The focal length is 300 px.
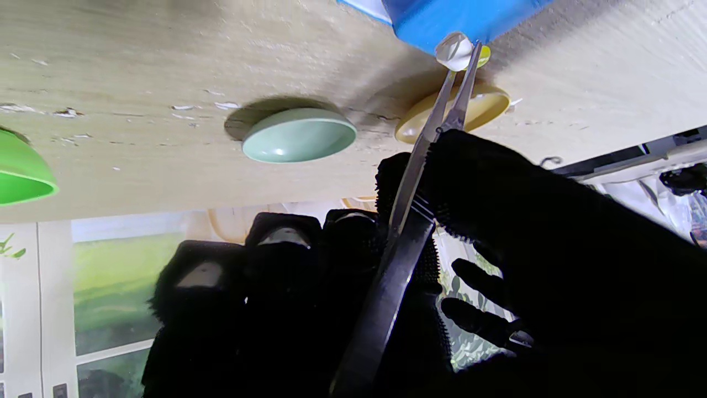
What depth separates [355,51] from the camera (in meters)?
0.18

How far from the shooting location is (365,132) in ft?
1.04

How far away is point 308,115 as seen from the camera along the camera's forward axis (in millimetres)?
219

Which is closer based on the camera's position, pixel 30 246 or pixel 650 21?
pixel 650 21

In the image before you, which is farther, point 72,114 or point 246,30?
point 72,114

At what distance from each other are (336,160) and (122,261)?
0.41 meters

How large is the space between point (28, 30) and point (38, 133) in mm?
114

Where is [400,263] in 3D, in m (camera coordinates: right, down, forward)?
(0.016, 0.017, 0.083)

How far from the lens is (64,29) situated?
131mm

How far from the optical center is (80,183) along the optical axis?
316 millimetres

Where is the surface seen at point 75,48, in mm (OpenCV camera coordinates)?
(-128, -73, 143)

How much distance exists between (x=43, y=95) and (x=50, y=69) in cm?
3.0

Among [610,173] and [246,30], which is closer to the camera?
[246,30]

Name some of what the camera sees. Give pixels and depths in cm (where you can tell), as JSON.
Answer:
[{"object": "blue pill box", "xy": [442, 20], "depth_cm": 14.2}, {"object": "capsule", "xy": [456, 51]}, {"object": "tweezers", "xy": [419, 166]}]

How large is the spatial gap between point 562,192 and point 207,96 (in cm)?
20.5

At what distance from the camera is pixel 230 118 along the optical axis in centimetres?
23.7

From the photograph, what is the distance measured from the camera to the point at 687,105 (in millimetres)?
424

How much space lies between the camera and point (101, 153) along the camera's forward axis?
0.26 m
